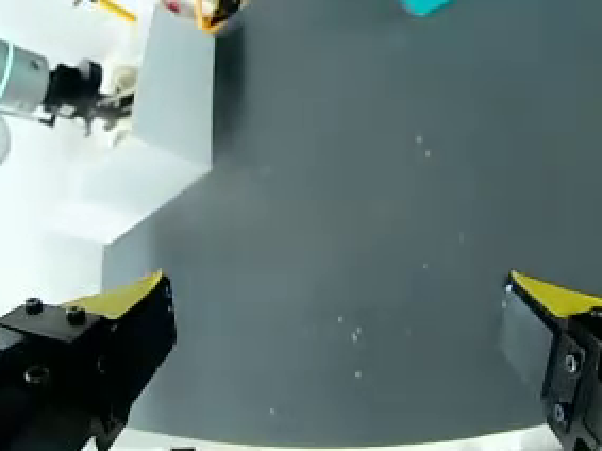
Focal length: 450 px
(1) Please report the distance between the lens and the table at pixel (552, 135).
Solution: I'd estimate 31.5 centimetres.
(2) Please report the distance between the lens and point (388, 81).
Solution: I'd estimate 45.2 centimetres.
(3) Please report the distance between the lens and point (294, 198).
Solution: I'd estimate 51.3 centimetres.
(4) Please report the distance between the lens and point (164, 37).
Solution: I'd estimate 67.1 centimetres.
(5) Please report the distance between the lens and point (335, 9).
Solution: I'd estimate 54.5 centimetres.
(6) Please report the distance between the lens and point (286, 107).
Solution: I'd estimate 56.8 centimetres.
